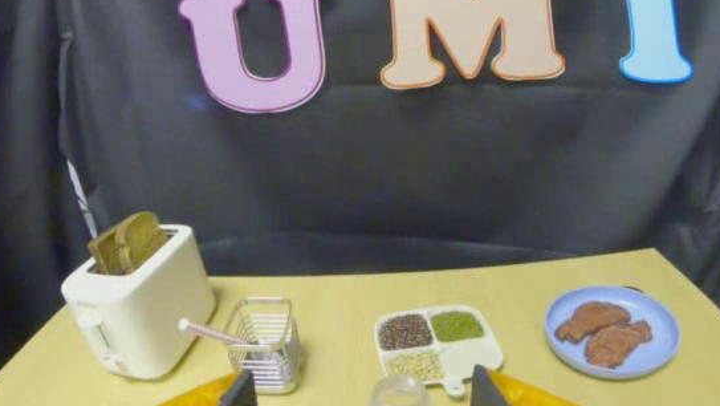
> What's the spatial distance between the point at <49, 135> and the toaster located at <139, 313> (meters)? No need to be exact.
approximately 0.58 m
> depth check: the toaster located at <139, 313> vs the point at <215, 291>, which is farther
the point at <215, 291>
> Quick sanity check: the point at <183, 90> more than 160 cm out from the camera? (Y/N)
N
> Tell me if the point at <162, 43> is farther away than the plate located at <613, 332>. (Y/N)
Y
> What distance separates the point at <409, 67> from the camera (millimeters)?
approximately 711 mm
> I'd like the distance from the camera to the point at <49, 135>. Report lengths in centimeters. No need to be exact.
approximately 73 cm
